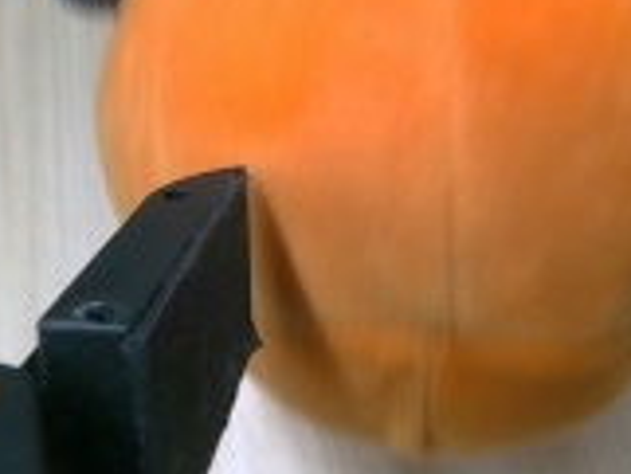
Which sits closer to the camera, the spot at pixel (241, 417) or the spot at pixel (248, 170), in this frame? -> The spot at pixel (248, 170).
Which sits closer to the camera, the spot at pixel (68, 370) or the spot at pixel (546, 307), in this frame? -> The spot at pixel (68, 370).
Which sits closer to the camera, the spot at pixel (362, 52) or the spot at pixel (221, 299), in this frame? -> The spot at pixel (221, 299).
